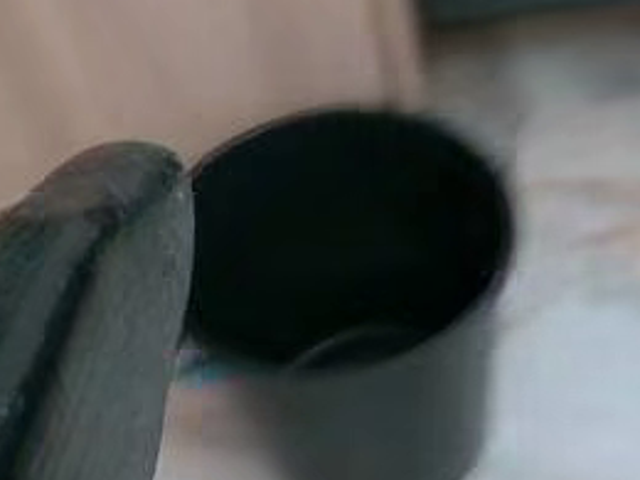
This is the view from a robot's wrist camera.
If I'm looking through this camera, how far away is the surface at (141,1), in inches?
32.4 inches.
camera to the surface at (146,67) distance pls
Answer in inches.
34.4 inches.
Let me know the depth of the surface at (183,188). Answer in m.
0.098 metres.
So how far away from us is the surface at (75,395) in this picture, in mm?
67 millimetres.
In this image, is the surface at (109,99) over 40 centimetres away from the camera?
Yes.
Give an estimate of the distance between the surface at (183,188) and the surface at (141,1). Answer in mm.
761 millimetres.
